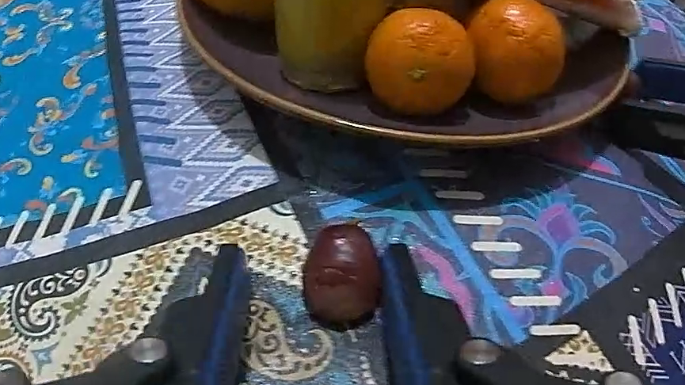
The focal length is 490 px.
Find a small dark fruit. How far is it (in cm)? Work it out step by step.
Pixel: (343, 267)
Edge pixels: (341, 224), (341, 325)
Apparent span = 325 - 224 = 101 px
Actual span ≈ 2.6 cm
Depth = focal length × actual span / apparent span = 490 × 2.6 / 101 = 12.6 cm
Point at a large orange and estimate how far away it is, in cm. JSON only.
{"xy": [519, 38], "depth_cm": 14.0}
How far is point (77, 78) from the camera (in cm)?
18.7
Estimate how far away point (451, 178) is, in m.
0.150
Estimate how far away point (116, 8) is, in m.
0.224
